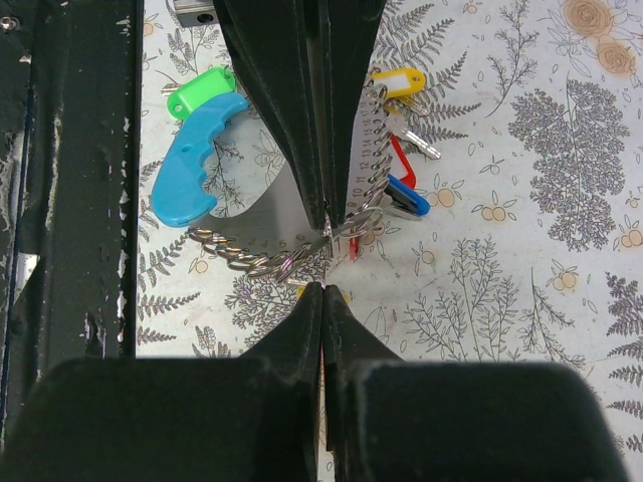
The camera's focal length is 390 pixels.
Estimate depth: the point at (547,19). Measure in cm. 29.8 cm.
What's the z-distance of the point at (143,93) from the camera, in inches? Roughly 10.2 in.
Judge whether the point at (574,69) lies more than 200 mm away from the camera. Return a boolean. true
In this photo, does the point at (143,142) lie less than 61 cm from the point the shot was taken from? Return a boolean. true
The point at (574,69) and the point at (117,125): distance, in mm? ~326 mm
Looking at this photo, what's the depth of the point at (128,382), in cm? Around 3.3 cm.
